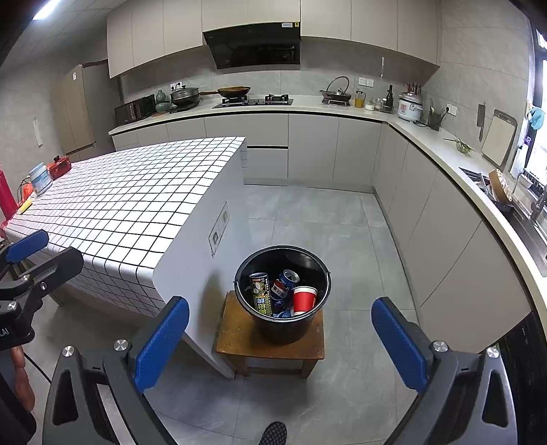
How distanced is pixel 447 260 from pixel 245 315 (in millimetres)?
946

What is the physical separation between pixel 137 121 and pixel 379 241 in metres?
2.780

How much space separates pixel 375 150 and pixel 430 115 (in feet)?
2.296

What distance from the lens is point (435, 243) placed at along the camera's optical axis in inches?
36.31

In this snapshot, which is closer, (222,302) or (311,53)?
(222,302)

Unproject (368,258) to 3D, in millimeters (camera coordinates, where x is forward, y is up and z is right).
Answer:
(1416, -246, 667)

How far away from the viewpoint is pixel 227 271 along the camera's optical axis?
789mm

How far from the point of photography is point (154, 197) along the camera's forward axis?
487 mm

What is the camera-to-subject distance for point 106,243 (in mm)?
359

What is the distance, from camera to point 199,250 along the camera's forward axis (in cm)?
53.4

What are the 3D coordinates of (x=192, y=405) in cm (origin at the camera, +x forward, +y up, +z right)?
(71.9, -86.9, -40.2)

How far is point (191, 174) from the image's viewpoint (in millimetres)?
573

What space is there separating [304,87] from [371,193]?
51.49 inches

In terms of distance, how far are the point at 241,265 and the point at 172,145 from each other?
0.604 metres

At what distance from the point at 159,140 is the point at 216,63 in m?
0.999

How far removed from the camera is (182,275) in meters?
0.419

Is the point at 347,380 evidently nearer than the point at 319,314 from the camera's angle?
No

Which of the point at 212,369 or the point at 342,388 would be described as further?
the point at 212,369

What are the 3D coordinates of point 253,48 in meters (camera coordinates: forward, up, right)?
(1.627, 1.695, -0.211)

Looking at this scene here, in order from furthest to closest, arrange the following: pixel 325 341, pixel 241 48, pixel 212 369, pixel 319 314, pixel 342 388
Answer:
pixel 241 48 → pixel 325 341 → pixel 212 369 → pixel 342 388 → pixel 319 314

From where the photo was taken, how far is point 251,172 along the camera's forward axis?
2109 mm

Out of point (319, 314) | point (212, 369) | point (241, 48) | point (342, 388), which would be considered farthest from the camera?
point (241, 48)

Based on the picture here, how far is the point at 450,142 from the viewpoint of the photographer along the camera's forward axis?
46.40 inches
